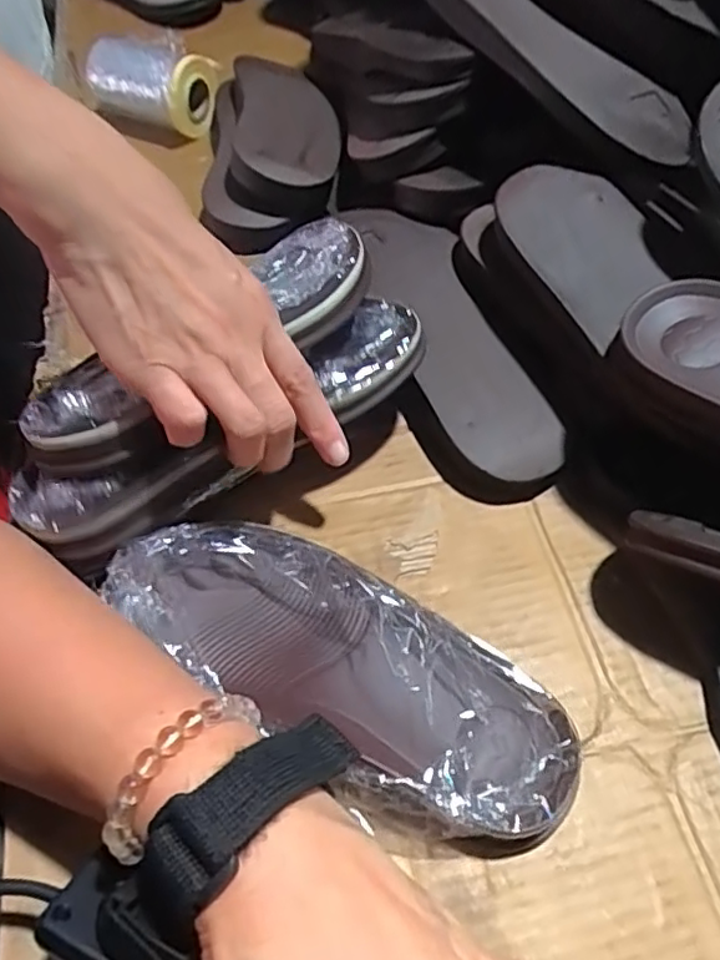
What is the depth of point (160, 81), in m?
0.508
